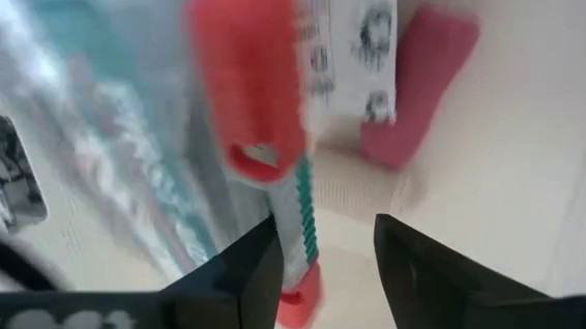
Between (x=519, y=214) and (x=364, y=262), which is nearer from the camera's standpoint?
(x=519, y=214)

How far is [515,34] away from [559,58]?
31 millimetres

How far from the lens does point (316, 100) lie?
8.89 inches

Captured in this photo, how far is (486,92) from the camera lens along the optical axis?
232 millimetres

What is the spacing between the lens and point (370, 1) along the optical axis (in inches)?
7.11

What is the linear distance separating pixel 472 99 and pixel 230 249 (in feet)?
0.738

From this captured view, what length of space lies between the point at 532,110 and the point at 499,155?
0.125ft

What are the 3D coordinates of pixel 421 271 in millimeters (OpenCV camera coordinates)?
(28, 23, 72)

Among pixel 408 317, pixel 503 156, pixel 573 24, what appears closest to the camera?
pixel 408 317

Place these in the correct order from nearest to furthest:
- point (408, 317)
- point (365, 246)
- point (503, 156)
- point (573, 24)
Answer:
point (408, 317) < point (573, 24) < point (503, 156) < point (365, 246)

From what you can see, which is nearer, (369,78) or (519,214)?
(369,78)

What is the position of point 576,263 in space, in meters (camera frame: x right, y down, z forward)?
(0.217, 0.076, 0.248)

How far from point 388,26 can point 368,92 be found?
0.128 ft

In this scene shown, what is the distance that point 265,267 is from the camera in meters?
0.075

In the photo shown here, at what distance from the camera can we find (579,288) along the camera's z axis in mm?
253

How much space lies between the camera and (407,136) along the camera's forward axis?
0.792 feet

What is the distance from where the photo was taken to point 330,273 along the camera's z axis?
35.1cm

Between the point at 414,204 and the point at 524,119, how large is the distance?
10.5 centimetres

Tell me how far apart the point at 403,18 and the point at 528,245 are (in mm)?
202

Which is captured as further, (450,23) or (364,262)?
(364,262)

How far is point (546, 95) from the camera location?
21.7 centimetres

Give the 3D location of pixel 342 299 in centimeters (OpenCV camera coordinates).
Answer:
(5.4, 14.8, 36.2)

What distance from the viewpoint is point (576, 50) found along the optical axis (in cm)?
20.2
